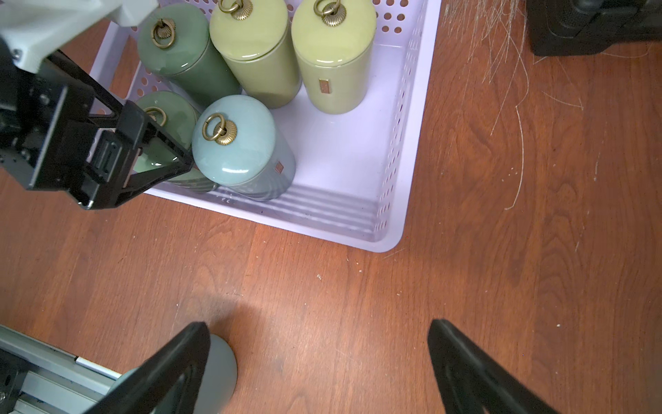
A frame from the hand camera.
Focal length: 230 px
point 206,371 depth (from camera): 0.212 m
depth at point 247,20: 0.217 m
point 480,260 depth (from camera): 0.243 m
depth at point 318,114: 0.291 m
